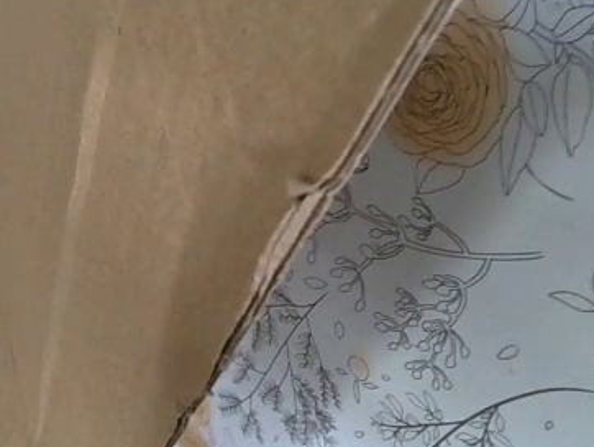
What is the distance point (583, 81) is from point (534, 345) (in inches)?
2.43

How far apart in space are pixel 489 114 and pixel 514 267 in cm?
3.6

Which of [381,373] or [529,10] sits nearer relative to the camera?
[529,10]

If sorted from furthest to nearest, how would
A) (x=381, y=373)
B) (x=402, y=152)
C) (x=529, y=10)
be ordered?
(x=381, y=373), (x=402, y=152), (x=529, y=10)

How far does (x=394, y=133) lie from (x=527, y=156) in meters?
0.036

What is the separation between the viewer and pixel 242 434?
29.2cm

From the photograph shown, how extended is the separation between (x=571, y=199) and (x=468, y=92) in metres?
0.032

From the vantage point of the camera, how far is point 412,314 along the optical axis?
0.606 feet

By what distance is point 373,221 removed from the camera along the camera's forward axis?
0.609 feet

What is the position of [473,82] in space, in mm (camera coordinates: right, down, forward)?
(38, -31, 149)

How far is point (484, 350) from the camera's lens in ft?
0.555

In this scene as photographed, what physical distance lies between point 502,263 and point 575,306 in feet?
0.060

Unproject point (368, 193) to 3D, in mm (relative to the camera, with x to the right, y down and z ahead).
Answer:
(19, -8, 183)

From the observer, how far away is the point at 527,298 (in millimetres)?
155

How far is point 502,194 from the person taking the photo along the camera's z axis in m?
0.152

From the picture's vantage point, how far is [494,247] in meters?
0.158

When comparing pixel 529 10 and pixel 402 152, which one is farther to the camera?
pixel 402 152

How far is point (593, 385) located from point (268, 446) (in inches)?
6.37

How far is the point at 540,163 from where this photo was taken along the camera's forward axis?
0.469 feet

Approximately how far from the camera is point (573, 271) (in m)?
0.145

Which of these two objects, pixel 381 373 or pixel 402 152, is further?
pixel 381 373

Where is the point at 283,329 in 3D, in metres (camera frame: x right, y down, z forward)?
(-0.006, 0.039, 0.238)

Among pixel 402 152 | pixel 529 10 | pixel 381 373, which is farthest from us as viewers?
pixel 381 373
